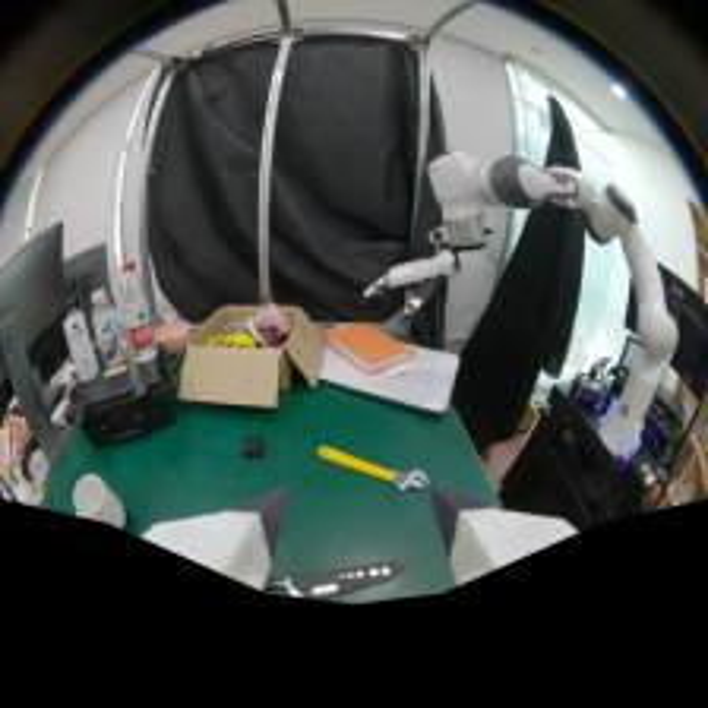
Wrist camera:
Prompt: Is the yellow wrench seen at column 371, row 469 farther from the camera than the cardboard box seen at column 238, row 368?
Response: no

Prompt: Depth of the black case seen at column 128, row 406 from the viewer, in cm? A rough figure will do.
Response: about 40 cm

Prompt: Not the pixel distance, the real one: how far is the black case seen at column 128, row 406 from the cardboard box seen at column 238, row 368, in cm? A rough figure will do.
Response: about 26 cm

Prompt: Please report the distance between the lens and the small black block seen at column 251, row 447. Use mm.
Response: about 451 mm

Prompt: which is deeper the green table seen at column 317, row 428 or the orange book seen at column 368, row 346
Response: the orange book

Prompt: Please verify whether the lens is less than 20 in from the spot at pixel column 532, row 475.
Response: no

